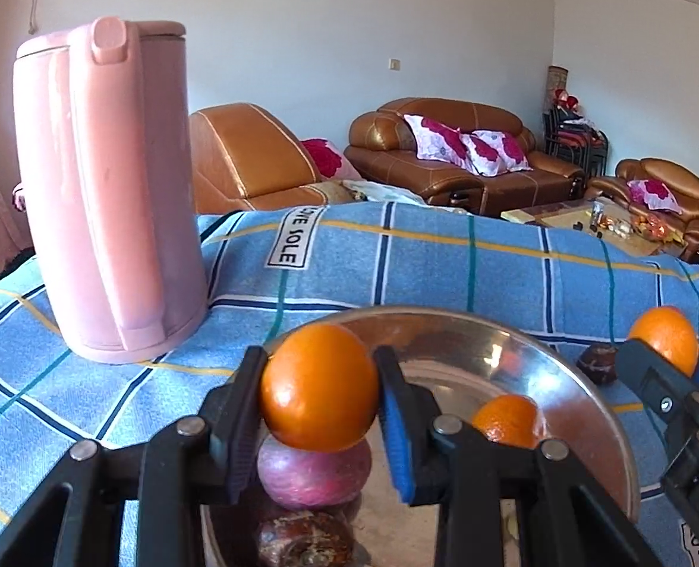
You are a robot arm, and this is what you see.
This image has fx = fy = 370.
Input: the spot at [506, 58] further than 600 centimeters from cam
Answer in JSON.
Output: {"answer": false}
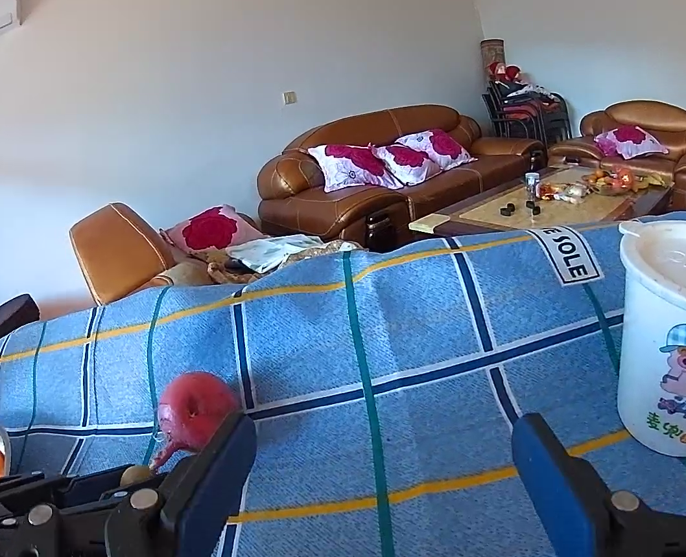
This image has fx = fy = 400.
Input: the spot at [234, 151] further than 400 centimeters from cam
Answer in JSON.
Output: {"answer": false}
